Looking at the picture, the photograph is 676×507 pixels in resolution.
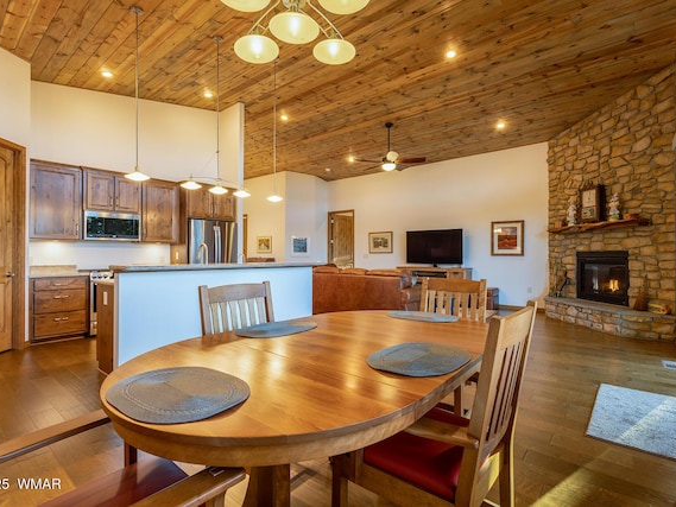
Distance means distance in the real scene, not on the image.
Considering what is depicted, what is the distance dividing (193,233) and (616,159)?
6.46m

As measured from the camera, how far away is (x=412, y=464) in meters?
1.16

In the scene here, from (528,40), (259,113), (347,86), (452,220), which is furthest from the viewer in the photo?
(452,220)

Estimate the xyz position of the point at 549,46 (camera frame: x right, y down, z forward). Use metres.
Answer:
(2.37, -2.32, 3.93)

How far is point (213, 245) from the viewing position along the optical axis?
583 centimetres

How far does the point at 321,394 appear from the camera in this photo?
1.02m

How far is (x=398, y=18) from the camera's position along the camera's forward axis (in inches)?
140

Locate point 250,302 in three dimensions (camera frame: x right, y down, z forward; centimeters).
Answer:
(-51, 28, 208)

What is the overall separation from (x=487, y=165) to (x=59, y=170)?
24.5 ft

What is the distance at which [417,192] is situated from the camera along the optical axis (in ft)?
28.6

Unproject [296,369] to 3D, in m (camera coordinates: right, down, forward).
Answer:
(-0.14, 0.40, 1.24)

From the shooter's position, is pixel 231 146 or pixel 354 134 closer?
pixel 231 146

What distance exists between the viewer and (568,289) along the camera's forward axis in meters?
6.10

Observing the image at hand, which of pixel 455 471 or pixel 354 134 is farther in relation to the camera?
pixel 354 134

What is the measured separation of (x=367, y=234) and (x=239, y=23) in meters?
6.49

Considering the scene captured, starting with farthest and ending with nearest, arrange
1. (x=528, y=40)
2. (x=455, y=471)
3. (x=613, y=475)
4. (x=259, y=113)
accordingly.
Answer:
(x=259, y=113) > (x=528, y=40) > (x=613, y=475) > (x=455, y=471)

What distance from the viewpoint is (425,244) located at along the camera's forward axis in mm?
8332

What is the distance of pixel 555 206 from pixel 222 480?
7.17 meters

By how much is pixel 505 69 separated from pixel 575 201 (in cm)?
277

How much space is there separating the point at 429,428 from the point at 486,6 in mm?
3845

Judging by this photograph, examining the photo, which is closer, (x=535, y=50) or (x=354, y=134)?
(x=535, y=50)

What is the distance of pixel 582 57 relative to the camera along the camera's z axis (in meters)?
4.10

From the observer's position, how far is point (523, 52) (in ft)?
13.3
